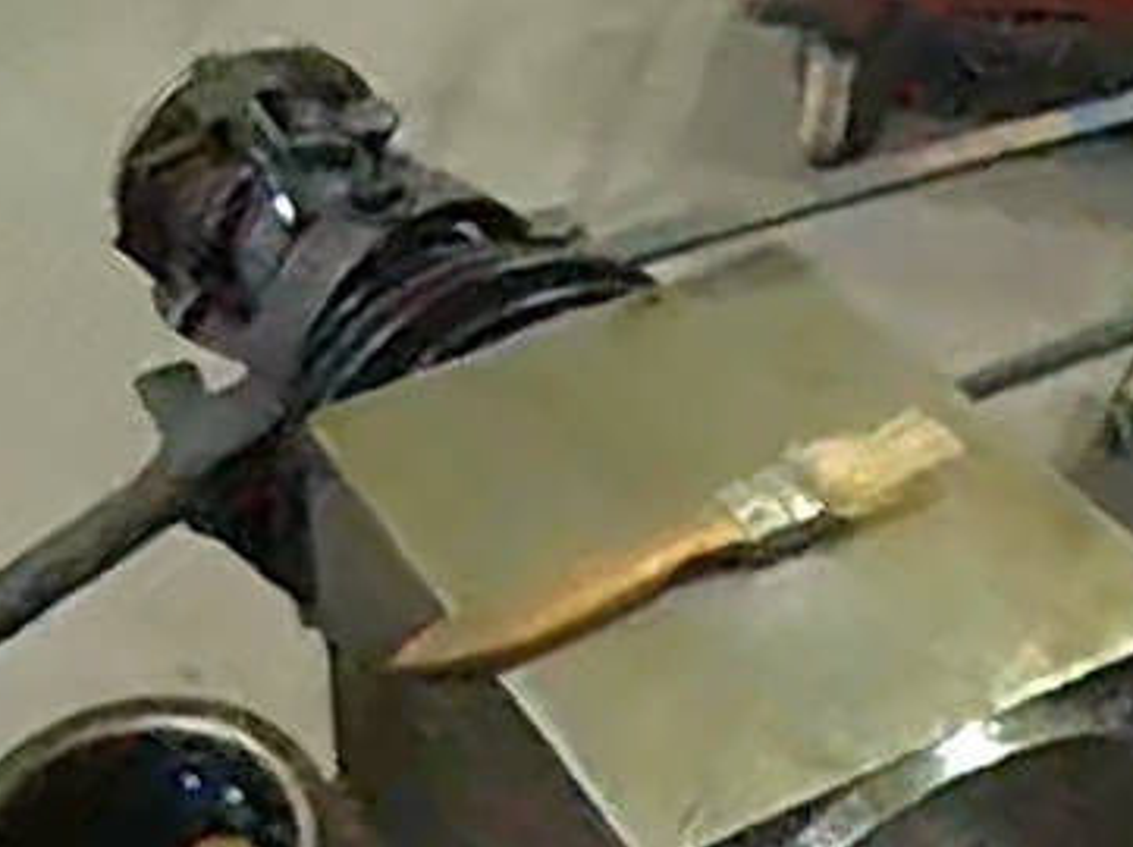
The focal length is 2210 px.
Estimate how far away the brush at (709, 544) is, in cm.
52.6
